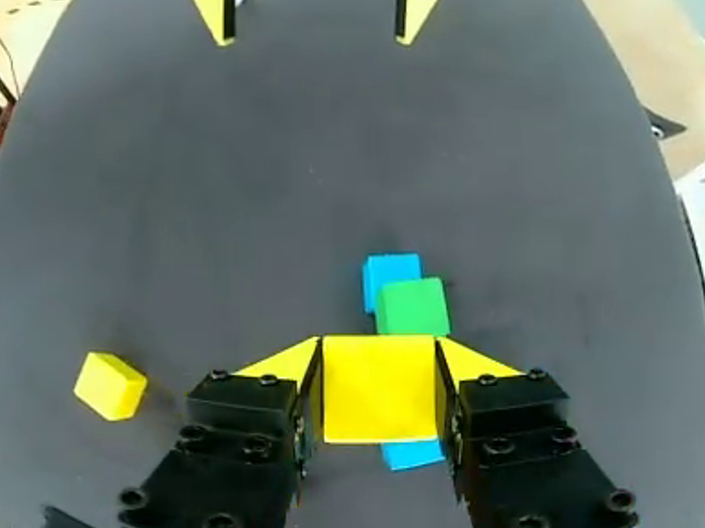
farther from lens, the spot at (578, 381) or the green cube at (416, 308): spot at (578, 381)
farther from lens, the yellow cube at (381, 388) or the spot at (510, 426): yellow cube at (381, 388)
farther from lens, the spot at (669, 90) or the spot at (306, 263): spot at (669, 90)
